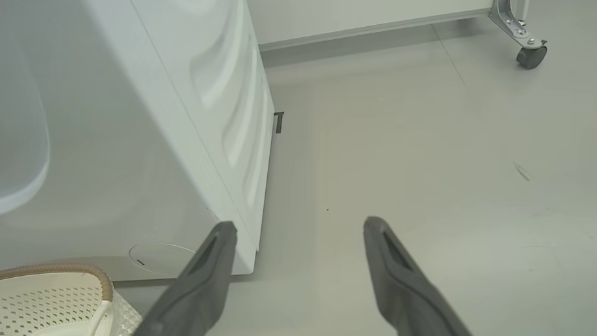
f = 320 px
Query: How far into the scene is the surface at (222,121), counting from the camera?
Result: approx. 41.8 cm
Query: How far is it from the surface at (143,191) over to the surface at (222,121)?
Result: approx. 12.9 cm
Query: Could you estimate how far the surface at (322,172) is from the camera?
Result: approx. 65.2 cm
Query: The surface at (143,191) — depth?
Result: approx. 34.7 cm
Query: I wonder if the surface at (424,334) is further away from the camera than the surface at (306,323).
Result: no
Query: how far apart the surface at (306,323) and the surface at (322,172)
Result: approx. 29.5 cm
